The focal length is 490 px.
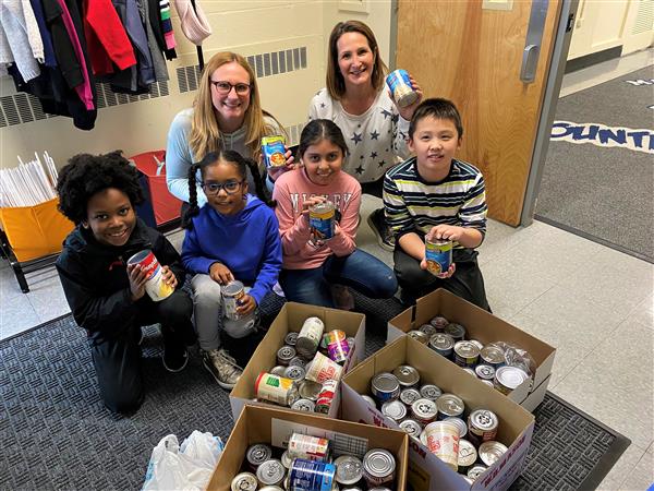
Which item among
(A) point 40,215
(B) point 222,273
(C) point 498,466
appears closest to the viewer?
(C) point 498,466

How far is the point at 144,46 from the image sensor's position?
2.16 m

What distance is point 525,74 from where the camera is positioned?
84.3 inches

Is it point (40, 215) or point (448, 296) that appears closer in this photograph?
point (448, 296)

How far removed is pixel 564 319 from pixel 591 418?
47 cm

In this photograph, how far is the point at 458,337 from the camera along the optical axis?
1.57 m

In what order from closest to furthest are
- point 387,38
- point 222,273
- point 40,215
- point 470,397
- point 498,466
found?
1. point 498,466
2. point 470,397
3. point 222,273
4. point 40,215
5. point 387,38

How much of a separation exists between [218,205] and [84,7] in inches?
44.1

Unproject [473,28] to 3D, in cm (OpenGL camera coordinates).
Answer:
(68, 101, -229)

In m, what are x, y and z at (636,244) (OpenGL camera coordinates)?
(1.44, 0.00, -2.29)

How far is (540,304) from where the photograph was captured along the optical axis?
194cm

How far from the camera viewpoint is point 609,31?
5094 millimetres

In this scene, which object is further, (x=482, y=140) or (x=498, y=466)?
(x=482, y=140)

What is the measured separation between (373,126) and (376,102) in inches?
4.0

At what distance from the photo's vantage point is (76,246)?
1399mm

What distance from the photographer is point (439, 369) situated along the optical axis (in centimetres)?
138

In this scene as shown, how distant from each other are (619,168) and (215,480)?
2.98 meters

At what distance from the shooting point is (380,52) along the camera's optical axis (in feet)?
9.25

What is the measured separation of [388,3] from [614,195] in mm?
1621

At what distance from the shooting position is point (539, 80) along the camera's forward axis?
2.14m

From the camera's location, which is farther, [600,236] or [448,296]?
[600,236]

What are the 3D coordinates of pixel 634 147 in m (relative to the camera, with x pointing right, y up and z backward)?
(2.05, 0.65, -3.27)

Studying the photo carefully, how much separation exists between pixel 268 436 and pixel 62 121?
191 cm
